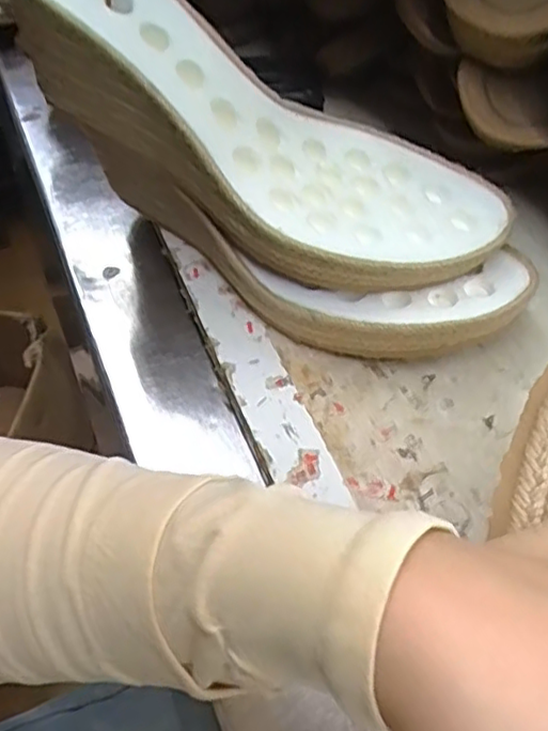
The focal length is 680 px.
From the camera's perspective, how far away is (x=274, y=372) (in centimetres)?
31.9

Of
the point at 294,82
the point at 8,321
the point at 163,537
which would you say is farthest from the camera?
the point at 8,321

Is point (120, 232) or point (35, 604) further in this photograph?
point (120, 232)

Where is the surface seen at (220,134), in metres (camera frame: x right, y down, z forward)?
(-0.023, -0.101, 0.298)

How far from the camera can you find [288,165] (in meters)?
0.310

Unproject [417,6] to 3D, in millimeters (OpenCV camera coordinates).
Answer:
(70, -174, 333)

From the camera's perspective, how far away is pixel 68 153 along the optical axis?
470mm

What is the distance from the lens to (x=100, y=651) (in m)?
0.171

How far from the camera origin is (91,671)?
0.595 feet

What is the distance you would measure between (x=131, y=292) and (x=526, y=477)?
262 mm

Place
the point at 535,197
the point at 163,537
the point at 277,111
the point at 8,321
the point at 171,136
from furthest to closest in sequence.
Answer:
the point at 8,321, the point at 535,197, the point at 277,111, the point at 171,136, the point at 163,537

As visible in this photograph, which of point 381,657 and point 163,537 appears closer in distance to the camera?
point 381,657

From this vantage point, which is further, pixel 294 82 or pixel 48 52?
pixel 294 82

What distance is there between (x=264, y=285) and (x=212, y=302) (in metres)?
0.035

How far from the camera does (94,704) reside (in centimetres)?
47.3

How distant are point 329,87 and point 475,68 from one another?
0.143 m

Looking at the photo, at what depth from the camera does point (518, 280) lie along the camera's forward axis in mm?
300

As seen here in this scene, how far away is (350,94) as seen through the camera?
448 millimetres

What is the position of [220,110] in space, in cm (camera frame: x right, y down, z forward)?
(-2.3, -11.2, 29.9)

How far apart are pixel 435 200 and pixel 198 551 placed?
221 mm

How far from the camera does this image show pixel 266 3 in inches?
19.64

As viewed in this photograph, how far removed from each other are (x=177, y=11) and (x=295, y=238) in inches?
4.19

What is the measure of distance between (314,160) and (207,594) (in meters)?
0.225
